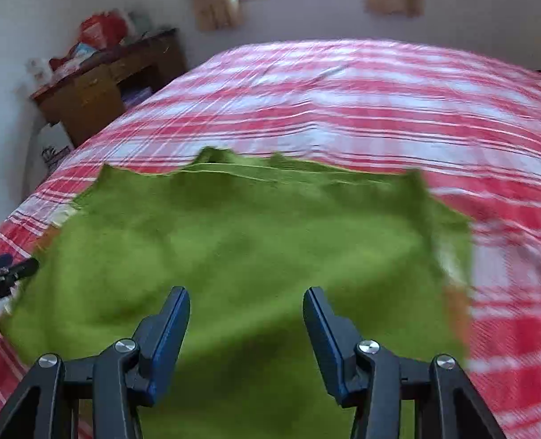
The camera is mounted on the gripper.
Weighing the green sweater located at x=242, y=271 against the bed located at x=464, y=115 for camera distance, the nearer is the green sweater.
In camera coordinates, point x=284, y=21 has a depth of 157 cm.
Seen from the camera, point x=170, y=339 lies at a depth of 8 cm.
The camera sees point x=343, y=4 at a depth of 136 cm.
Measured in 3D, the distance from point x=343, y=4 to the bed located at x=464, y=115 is 164 cm.
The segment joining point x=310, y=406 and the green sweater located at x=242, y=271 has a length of 10 cm.
